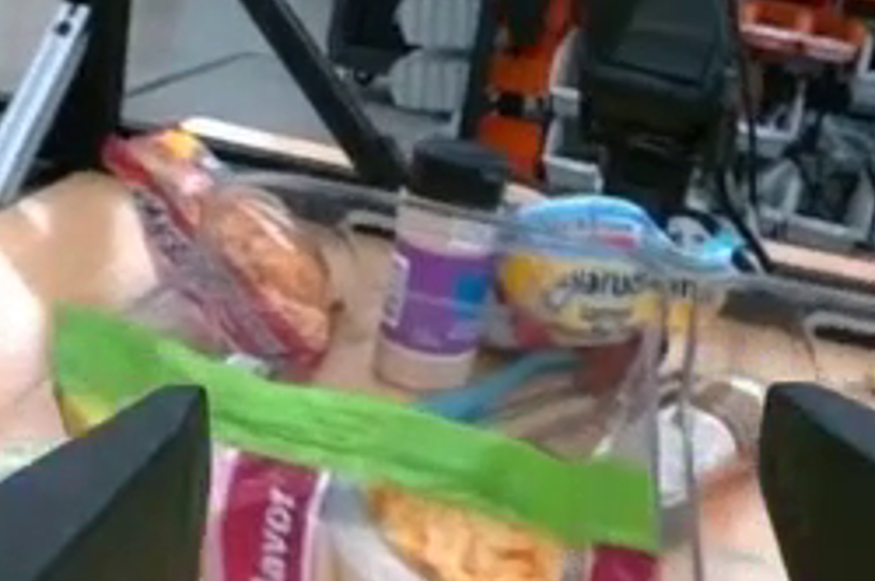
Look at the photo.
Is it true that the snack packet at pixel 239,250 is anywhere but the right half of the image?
yes
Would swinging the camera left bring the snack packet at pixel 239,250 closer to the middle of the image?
yes
